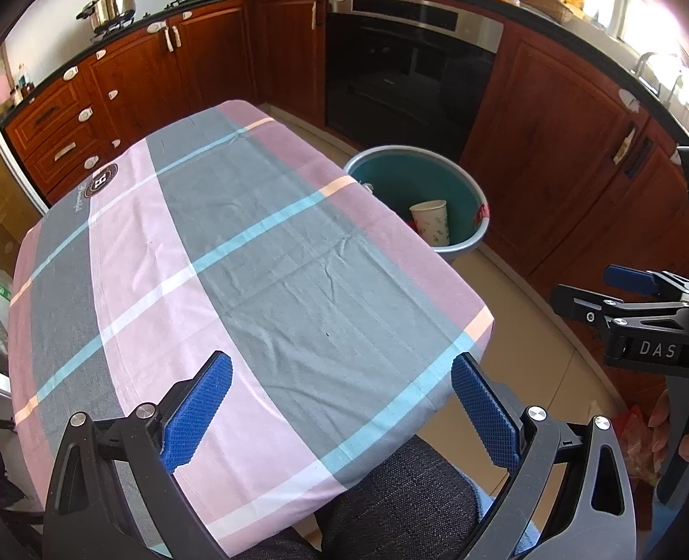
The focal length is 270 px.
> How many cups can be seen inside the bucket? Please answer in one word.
One
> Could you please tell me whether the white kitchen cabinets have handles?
Yes, but the cabinets are reddish-brown.
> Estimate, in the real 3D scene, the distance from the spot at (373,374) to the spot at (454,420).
22.5 inches
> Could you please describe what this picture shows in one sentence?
A kitchen with reddish-brown wooden cabinets, where a table covered with a pink and grey checked cloth stands near a bucket on the floor, with black gripper jaws with blue pads in the foreground.
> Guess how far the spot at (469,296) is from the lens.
9.3 inches
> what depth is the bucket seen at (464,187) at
16.5 inches
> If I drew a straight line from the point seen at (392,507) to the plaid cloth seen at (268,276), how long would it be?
9.6 inches
